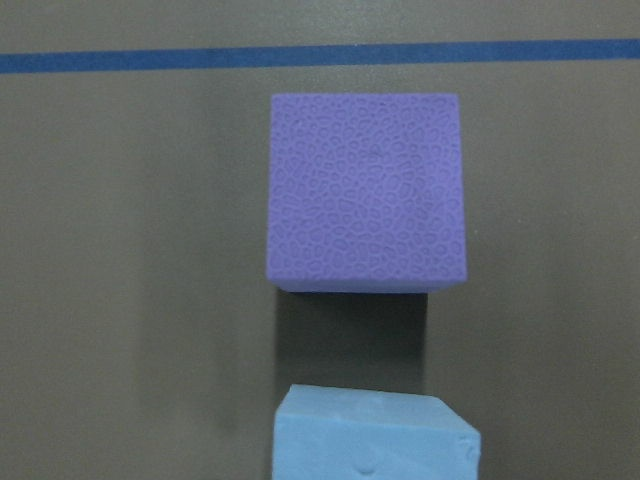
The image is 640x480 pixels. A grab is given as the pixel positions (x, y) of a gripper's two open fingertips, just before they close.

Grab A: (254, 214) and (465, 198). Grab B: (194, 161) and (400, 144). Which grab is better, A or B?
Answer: A

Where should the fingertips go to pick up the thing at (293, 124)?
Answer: [[250, 205], [470, 205]]

